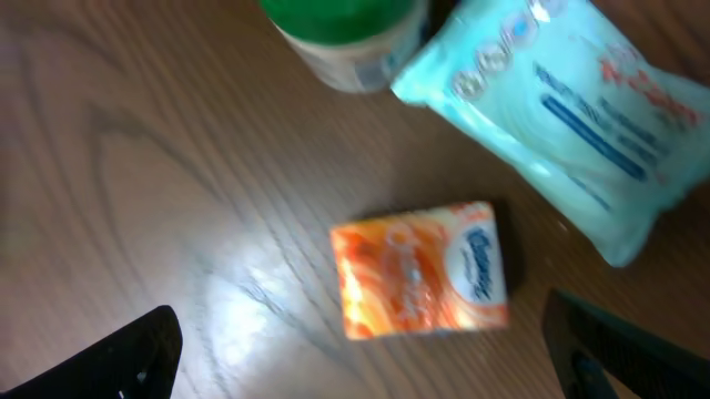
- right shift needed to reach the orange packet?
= yes
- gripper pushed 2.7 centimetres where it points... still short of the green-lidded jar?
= yes
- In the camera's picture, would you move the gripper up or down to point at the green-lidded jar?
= up
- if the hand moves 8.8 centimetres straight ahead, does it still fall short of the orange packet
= no
